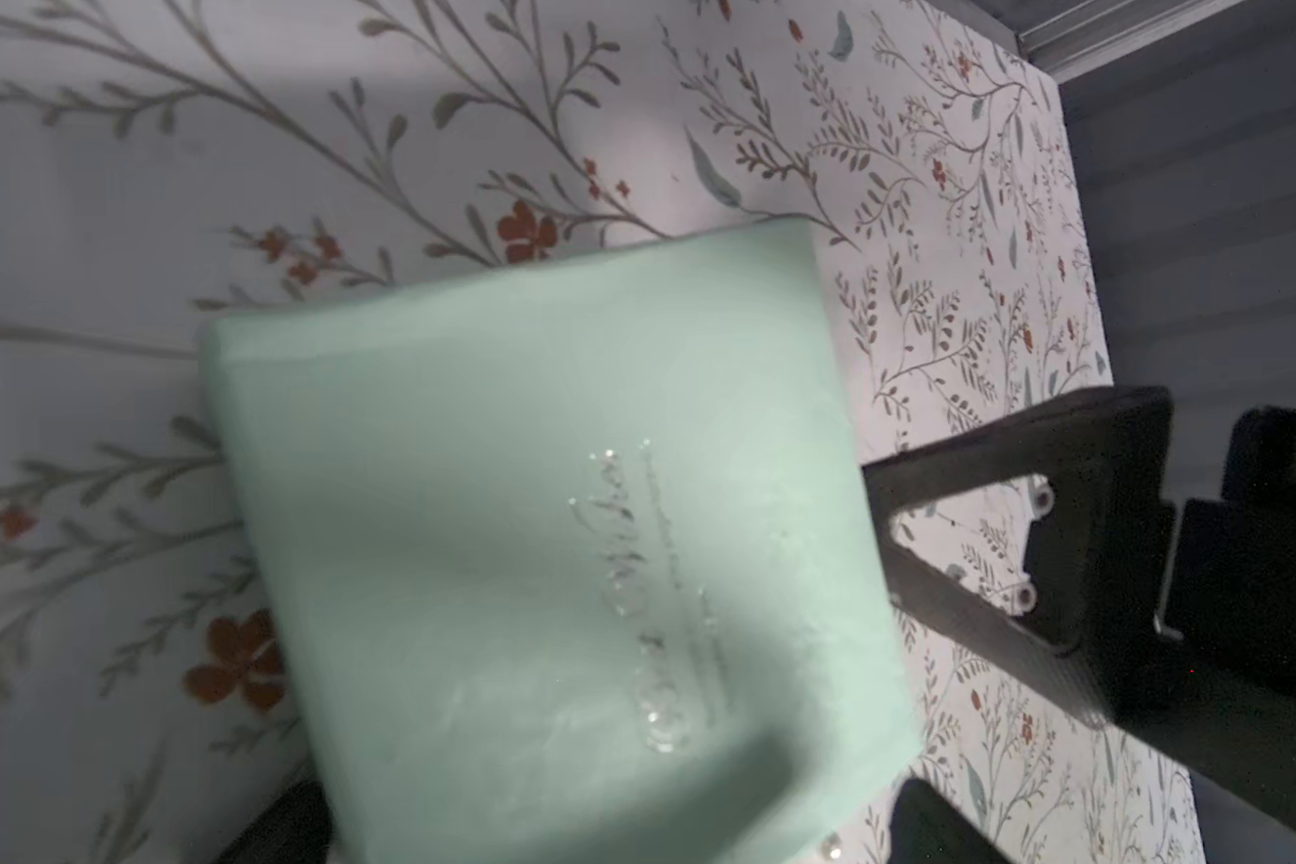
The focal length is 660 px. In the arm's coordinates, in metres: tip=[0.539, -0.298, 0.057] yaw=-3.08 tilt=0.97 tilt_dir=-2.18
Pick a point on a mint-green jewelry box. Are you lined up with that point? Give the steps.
Mint-green jewelry box: pixel (541, 461)
Spot straight below the gripper: (602, 816)
Offset right in the image: about -0.022 m
Offset up in the image: about 0.043 m
Image right, in the arm's axes = (cos(yaw), sin(yaw)) = (cos(-3.08), sin(-3.08)) = (-0.998, -0.062)
Image up, in the arm's axes = (-sin(yaw), cos(yaw)) = (0.062, -0.998)
Move = offset right * image right + offset up * image up = -0.022 * (-0.998, -0.062) + 0.043 * (0.062, -0.998) = (0.025, -0.042) m
Target = tip + move = (0.539, -0.298) + (0.025, -0.042) = (0.564, -0.340) m
Distance to move = sqrt(0.025^2 + (-0.042)^2) = 0.049 m
Lined up (within 0.02 m)? 0.049 >= 0.02, so no
